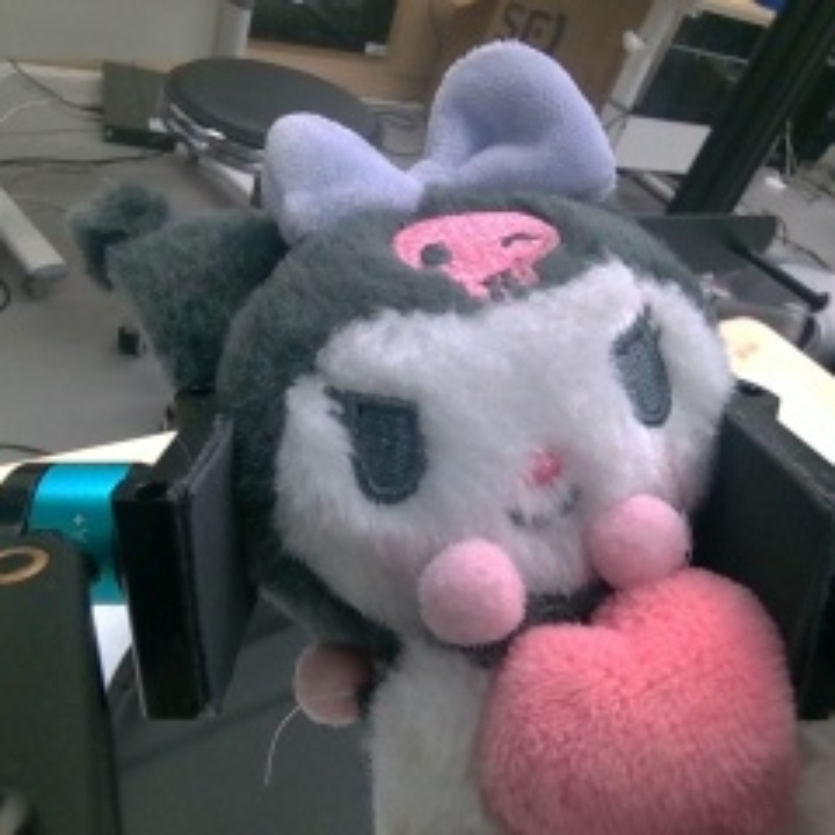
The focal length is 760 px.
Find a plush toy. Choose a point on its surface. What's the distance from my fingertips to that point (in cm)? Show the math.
Where the fingertips would meet: pixel (464, 467), depth ~ 11.4 cm
Plush toy: pixel (443, 332), depth ~ 8.3 cm
Ahead = object depth - fingertip depth = 8.3 - 11.4 = -3.1 cm
Right of the fingertips ~ -0.5 cm
Down from the fingertips ~ -1.7 cm
Straight-line distance = sqrt(ahead**2 + right**2 + down**2) = sqrt((-3.1)**2 + (-0.5)**2 + (-1.7)**2) = 3.6 cm
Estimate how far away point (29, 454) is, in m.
1.135
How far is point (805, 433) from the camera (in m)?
0.574
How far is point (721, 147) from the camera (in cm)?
129.8
